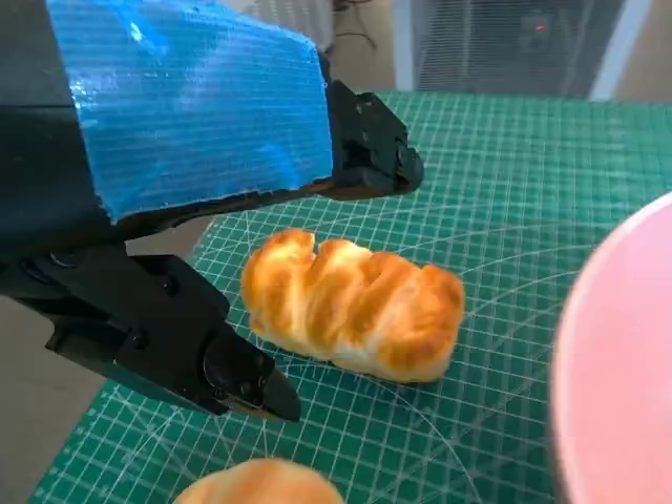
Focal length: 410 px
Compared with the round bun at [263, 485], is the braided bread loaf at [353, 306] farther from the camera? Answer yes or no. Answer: Yes
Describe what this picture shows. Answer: A black gripper with blue tape on it is over a green gridded mat, with a golden-brown bread-like loaf, part of a rounder bread-like item at the bottom and a pink object on the right.
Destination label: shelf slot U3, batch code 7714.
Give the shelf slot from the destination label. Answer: The shelf slot is U3.
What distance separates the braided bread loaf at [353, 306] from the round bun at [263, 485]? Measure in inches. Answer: Around 3.1 inches
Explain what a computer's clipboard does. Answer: It temporarily holds copied or cut data so it can be pasted elsewhere.
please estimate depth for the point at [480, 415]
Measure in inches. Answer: Around 7.4 inches
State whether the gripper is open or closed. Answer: The gripper is open.
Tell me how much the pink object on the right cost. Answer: Can't tell from the photo.
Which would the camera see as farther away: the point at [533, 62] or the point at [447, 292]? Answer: The point at [533, 62]
